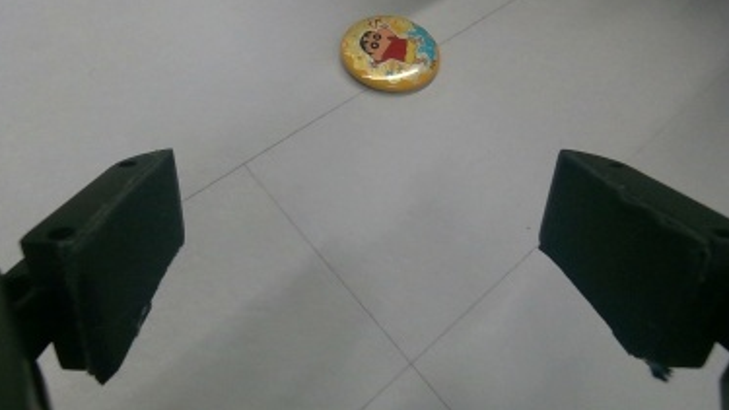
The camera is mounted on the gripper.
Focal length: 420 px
### How wide is the round badge, so I know how far to open the claw?
Something like 42 mm.

### Please report the distance between the lens and the round badge.
The round badge sits about 181 mm away.

